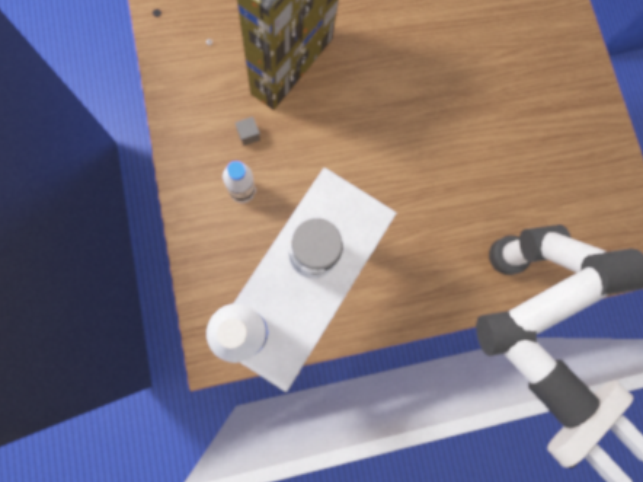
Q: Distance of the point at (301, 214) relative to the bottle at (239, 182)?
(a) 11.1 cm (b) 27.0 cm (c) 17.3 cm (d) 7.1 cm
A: c
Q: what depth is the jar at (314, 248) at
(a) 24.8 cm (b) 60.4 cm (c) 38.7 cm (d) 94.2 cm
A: b
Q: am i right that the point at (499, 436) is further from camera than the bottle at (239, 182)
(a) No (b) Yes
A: b
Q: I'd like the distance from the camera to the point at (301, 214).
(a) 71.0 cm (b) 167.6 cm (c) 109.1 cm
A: a
